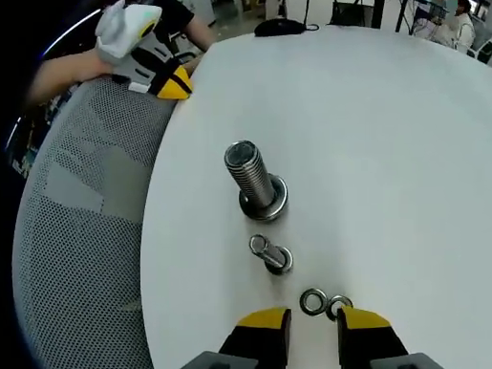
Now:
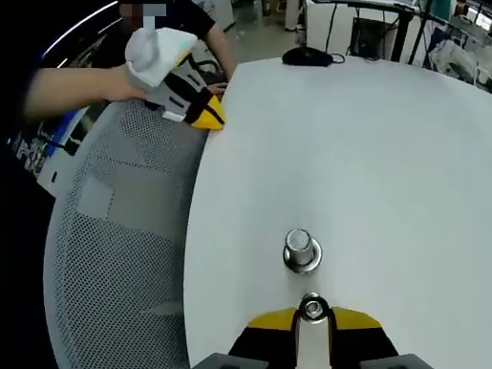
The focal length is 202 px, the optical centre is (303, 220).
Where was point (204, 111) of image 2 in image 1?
[170, 80]
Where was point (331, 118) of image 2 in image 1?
[305, 73]
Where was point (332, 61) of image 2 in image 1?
[306, 29]
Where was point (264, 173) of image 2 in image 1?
[229, 131]
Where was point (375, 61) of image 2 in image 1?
[352, 27]
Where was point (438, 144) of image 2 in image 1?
[427, 94]
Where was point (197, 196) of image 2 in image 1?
[160, 167]
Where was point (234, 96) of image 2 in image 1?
[205, 70]
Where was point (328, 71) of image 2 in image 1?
[302, 39]
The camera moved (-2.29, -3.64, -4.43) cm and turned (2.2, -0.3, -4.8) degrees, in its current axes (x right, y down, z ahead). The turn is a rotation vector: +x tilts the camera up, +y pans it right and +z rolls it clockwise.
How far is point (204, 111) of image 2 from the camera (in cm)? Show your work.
In image 1: (170, 80)
Lens distortion: too large to triangulate
Depth ≈ 23.4 cm
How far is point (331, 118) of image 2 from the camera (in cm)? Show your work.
In image 1: (305, 73)
Lens distortion: too large to triangulate
Depth ≈ 27.6 cm
